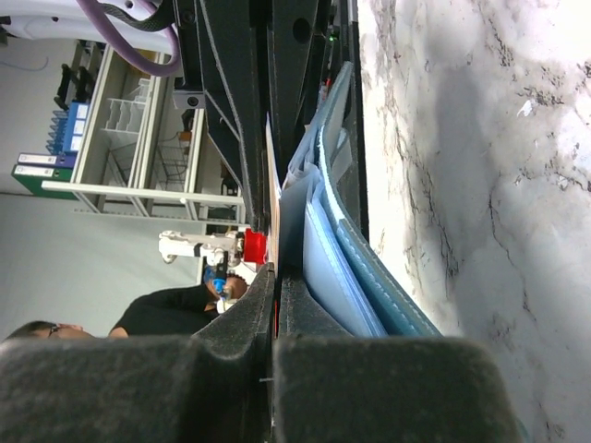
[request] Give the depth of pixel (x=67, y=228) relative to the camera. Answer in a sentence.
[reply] Along the camera's viewing axis, pixel (x=67, y=228) is 101.5 in out.
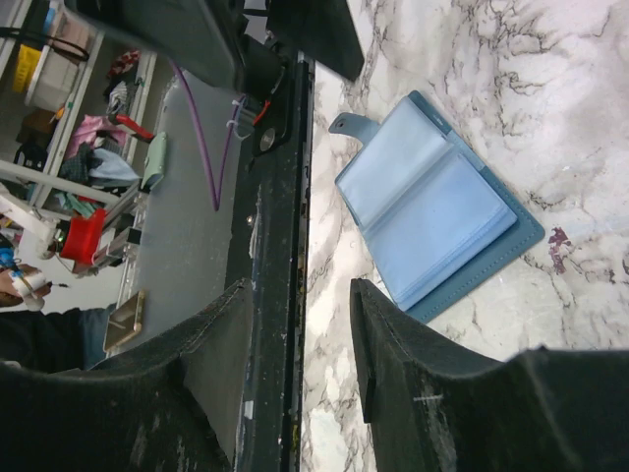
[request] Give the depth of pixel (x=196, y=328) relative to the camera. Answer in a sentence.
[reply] Along the camera's viewing axis, pixel (x=196, y=328) is 3.8 in out.
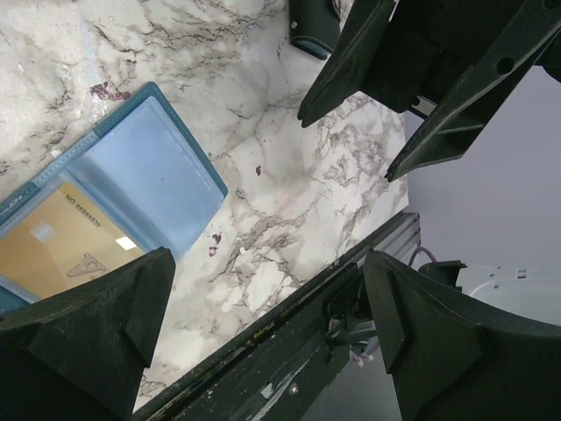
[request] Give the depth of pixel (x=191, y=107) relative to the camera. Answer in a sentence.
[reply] Along the camera's viewing axis, pixel (x=191, y=107) is 10.2 in out.
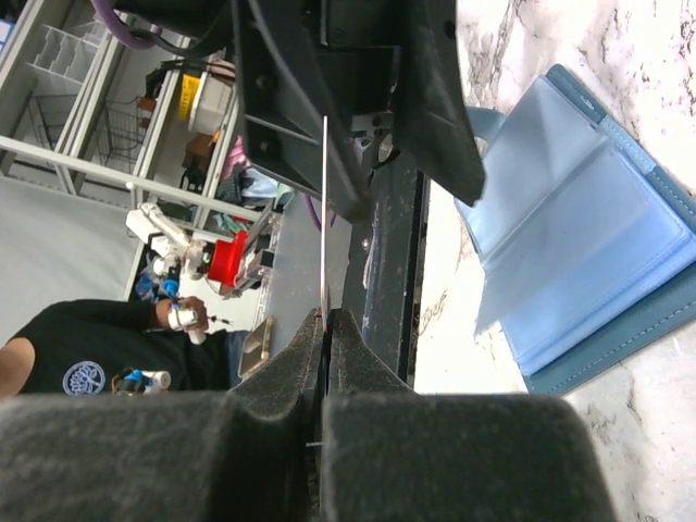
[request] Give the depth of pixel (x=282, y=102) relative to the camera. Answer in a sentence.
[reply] Along the camera's viewing axis, pixel (x=282, y=102) is 7.6 in out.
